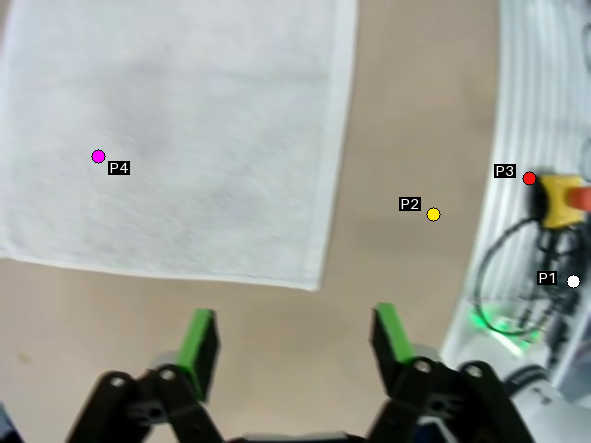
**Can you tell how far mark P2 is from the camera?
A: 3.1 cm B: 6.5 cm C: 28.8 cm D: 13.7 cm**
C

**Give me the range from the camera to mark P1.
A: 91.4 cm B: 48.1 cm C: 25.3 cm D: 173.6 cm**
B

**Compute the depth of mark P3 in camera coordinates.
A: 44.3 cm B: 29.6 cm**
A

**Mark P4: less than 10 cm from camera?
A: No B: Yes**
A

